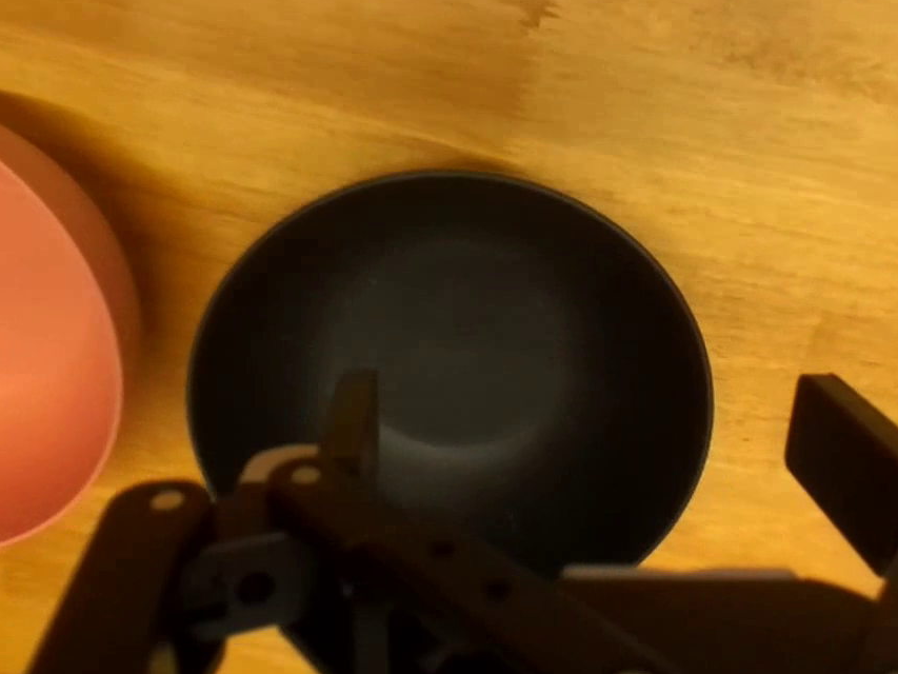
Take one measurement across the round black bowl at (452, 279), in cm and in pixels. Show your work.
Real span: about 17.6 cm
Edge pixels: (214, 296), (711, 422)
Span in pixels = sqrt((711 - 214)^2 + (422 - 296)^2) = 513 px
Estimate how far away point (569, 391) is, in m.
0.315
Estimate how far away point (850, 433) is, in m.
0.138
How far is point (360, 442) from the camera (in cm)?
12.8
